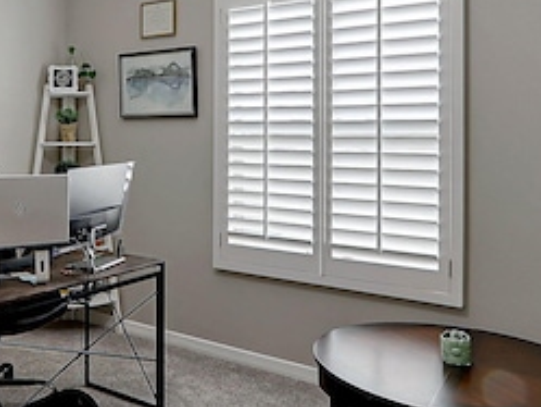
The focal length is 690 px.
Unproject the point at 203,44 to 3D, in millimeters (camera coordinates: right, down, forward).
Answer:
(-409, -958, 4091)

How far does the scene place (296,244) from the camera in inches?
153

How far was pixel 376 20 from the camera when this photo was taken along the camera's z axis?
351 cm

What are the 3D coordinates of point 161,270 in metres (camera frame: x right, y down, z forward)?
(-0.52, 0.31, 3.26)

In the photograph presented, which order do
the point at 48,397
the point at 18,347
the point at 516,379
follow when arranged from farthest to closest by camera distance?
1. the point at 18,347
2. the point at 48,397
3. the point at 516,379

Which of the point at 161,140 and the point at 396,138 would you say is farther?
the point at 161,140

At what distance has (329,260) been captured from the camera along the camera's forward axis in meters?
3.77

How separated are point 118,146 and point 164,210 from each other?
57 centimetres

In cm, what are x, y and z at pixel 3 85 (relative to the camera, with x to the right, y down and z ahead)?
(-173, -75, 419)

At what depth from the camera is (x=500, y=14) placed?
10.8 feet

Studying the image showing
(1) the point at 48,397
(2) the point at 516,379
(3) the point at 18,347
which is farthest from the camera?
(3) the point at 18,347

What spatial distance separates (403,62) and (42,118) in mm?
2356

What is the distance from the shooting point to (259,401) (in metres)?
3.59

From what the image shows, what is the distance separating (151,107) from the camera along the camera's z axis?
14.1ft

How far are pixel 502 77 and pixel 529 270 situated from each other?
85 centimetres

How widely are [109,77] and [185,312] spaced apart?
5.29ft

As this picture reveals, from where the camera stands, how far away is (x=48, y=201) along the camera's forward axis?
2715 mm

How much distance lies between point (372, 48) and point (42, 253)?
190 centimetres

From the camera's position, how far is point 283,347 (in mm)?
3993

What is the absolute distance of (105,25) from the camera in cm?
447

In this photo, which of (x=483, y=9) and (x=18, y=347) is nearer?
(x=483, y=9)

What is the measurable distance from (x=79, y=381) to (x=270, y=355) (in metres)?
1.07

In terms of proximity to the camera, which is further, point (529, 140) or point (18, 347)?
point (18, 347)
